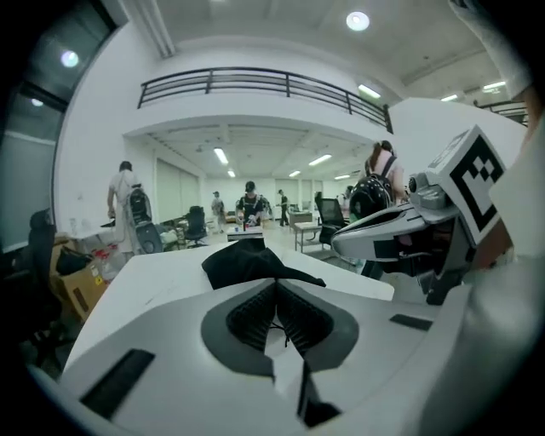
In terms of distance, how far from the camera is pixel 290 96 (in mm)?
1985

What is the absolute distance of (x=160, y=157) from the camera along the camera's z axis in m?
2.602

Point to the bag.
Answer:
[246,262]

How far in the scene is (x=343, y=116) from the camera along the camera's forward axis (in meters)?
2.066

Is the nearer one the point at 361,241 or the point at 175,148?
the point at 361,241

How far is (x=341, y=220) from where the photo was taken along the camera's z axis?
1.740 metres

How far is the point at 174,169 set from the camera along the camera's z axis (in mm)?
3514

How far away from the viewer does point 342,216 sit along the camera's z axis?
5.869 feet

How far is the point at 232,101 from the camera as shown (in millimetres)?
1628

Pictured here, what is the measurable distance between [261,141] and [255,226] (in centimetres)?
244.1

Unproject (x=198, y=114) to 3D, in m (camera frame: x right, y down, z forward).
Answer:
(-1.207, -1.614, 1.562)

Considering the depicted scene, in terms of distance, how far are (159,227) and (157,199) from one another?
2.530ft

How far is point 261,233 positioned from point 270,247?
57.40 inches

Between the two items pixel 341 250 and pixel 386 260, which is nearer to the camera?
pixel 386 260

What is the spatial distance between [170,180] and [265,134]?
3226 millimetres

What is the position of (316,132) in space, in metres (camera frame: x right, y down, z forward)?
(0.901, -1.796, 2.424)

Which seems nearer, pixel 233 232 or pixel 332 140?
pixel 233 232

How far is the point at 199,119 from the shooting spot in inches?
65.33
